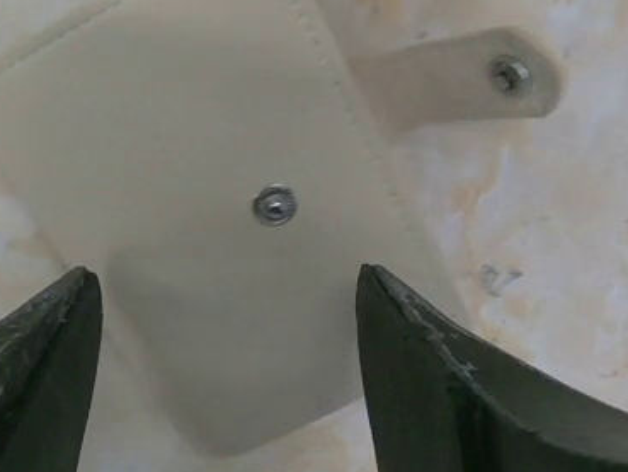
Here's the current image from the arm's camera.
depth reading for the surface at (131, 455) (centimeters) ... 19.1
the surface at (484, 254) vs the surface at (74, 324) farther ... surface at (484, 254)
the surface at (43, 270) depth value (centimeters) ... 16.9
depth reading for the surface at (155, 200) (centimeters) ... 14.6
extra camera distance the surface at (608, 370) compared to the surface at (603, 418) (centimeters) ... 16.7
